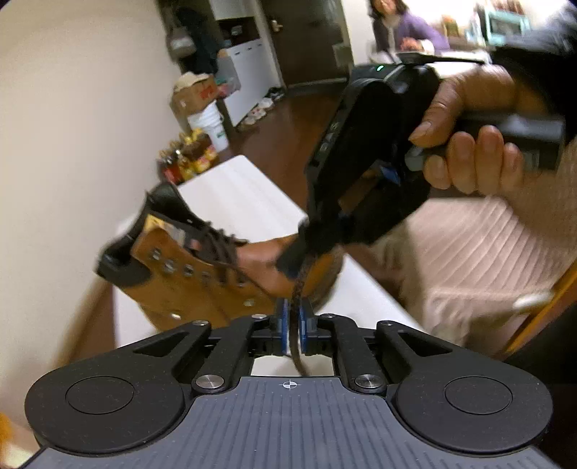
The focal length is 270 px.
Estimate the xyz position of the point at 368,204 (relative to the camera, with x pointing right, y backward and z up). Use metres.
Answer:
(0.050, -0.169, 0.022)

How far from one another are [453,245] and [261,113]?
286.8 centimetres

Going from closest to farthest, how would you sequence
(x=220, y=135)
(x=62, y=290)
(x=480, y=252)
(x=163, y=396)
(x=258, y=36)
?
(x=163, y=396)
(x=480, y=252)
(x=62, y=290)
(x=220, y=135)
(x=258, y=36)

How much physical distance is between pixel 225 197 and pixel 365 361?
531mm

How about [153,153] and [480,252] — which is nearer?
[480,252]

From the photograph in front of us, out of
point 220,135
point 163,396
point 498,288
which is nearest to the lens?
point 163,396

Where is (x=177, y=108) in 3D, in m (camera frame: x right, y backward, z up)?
(-1.071, -2.199, 1.237)

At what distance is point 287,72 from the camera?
11.361ft

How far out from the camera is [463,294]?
517mm

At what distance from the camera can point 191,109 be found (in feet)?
7.113

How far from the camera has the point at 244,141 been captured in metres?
2.513

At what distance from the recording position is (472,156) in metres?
0.118

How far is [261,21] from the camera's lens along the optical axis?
9.543 ft

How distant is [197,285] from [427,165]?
0.244 m

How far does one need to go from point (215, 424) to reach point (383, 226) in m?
0.157

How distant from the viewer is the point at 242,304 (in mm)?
300

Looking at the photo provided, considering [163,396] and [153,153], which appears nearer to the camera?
[163,396]

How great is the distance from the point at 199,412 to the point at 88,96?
2.147m

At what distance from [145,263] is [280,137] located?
92.49 inches

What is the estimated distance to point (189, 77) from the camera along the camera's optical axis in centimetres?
205.3

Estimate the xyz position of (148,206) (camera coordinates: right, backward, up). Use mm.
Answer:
(-166, -285, 38)

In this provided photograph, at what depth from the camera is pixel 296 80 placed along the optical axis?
3536 millimetres

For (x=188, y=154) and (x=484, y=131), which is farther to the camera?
(x=188, y=154)
